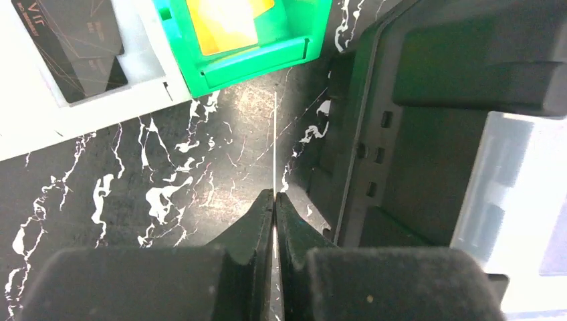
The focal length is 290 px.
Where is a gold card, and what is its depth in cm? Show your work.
Position in the image: (221, 17)
Edges: (194, 28), (252, 15)
Size in pixels = √((252 - 194)² + (28 - 15)²) = 59 px
Real size ≈ 5.4 cm
Distance from the camera = focal length · real size / size in pixels = 290 · 5.4 / 59 = 26.5 cm
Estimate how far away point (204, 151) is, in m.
0.289
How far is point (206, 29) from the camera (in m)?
0.258
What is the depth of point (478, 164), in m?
0.125
